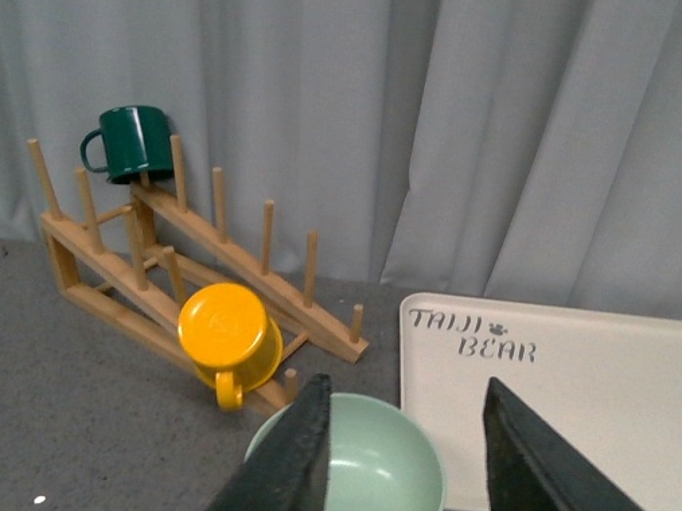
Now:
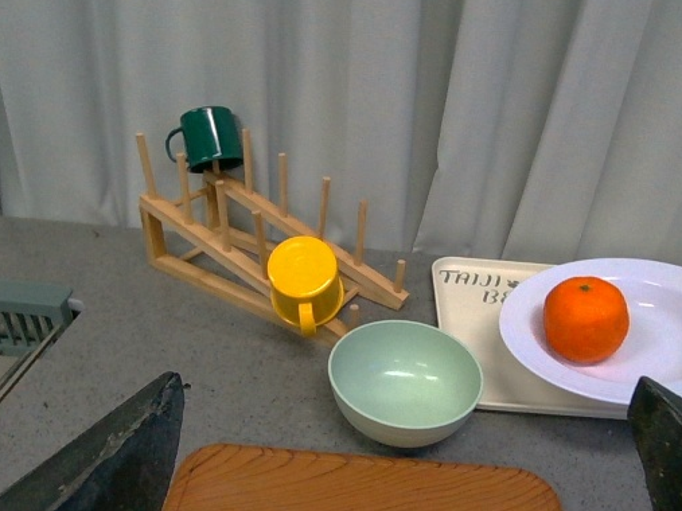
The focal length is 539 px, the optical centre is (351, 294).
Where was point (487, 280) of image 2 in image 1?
[465, 323]
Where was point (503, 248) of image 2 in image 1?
[487, 282]
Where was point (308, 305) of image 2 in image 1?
[229, 375]
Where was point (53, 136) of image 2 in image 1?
out of view
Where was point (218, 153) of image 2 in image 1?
[145, 164]
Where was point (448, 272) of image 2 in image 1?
[420, 311]
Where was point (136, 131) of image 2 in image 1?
[49, 131]
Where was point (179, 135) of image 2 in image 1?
[98, 139]
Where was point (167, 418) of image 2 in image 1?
on the gripper
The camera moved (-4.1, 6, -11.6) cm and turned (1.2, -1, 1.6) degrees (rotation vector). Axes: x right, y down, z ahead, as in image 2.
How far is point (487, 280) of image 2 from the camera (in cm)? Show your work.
Match in image 1: (465, 323)
Lens distortion: small
Without the rotation = (465, 323) rotated by (-1.2, 1, -1.6) degrees = (476, 331)
Shift in y = 331 − 280 = 51 px
Pixels from centre = 331 − 294 = 37 px
Depth = (focal length × move down − pixels from centre × move ahead) / shift = (539 × 6 − 37 × (-11.6)) / 51 = (3234 − (-429.2)) / 51 = 3663.2 / 51 = 71.8 cm
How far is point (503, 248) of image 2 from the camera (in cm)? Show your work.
Match in image 1: (487, 282)
Lens distortion: small
Without the rotation = (487, 282) rotated by (-1.2, 1, -1.6) degrees = (497, 289)
Shift in y = 289 − 248 = 41 px
Pixels from centre = 289 − 294 = -5 px
Depth = (focal length × move down − pixels from centre × move ahead) / shift = (539 × 6 − (-5) × (-11.6)) / 41 = (3234 − 58) / 41 = 3176 / 41 = 77.5 cm
